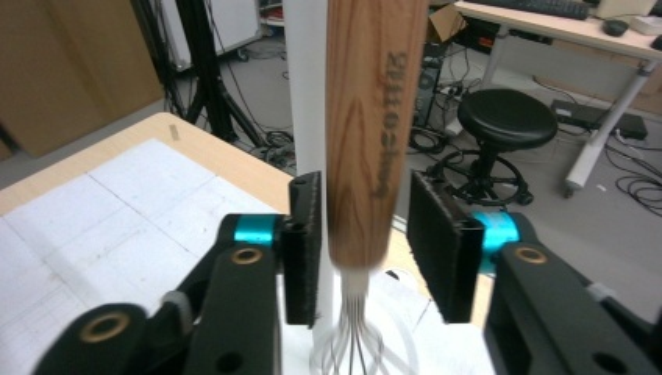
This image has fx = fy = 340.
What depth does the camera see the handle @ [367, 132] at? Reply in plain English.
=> It's about 0.08 m away.
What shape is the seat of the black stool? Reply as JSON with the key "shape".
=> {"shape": "round"}
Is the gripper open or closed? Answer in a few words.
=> Partly open, around the handle.
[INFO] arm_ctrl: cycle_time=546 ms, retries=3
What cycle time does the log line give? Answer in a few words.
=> 546 ms
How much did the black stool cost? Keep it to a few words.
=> Can't tell from the photo.
